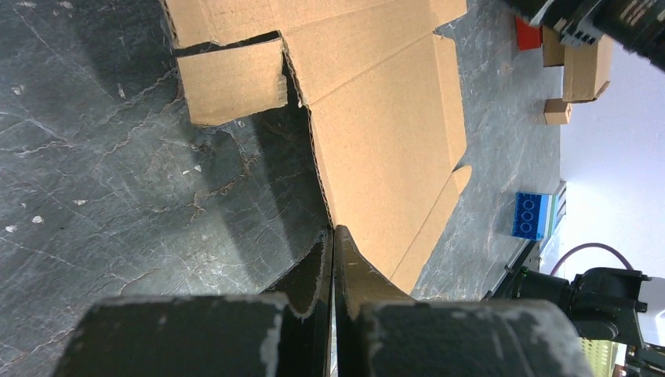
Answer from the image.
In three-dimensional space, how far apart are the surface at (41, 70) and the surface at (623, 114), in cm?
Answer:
74.0
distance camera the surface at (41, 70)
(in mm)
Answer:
117
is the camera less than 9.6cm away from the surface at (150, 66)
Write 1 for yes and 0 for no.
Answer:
0
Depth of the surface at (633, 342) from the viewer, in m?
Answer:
0.390
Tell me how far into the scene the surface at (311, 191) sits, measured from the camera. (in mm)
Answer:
211
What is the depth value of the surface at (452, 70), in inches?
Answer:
11.8
